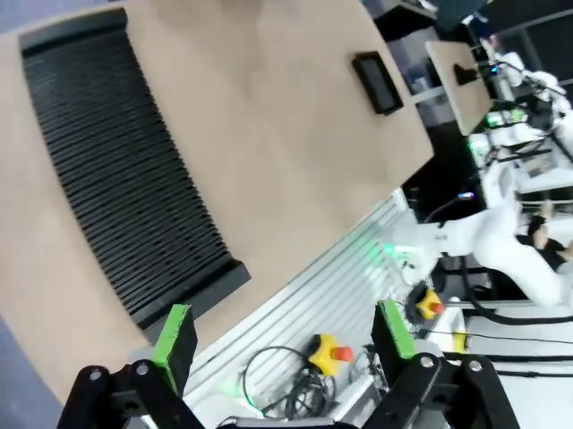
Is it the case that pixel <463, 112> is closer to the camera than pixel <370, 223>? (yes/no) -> no
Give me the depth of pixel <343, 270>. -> 907 millimetres
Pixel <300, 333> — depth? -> 776 millimetres
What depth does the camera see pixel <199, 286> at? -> 448 millimetres
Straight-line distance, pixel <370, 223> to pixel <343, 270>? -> 196 millimetres
